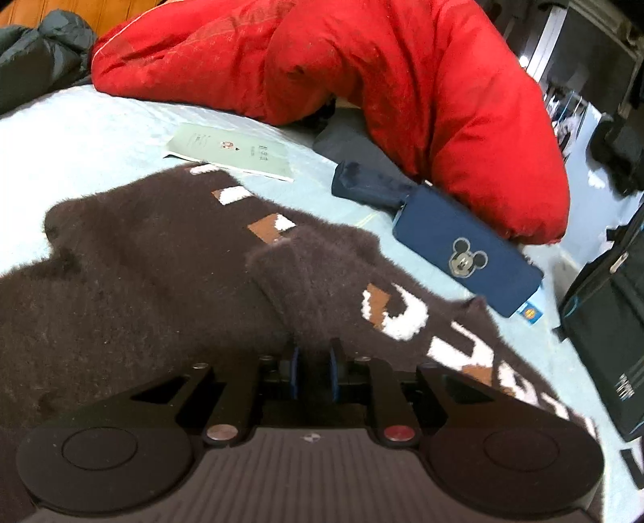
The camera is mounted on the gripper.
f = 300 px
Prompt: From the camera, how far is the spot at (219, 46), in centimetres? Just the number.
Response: 41.0

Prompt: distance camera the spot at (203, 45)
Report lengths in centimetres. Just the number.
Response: 40.4

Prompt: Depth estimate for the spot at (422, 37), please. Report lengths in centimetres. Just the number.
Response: 32.7

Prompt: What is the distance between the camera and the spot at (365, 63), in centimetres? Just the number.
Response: 34.7

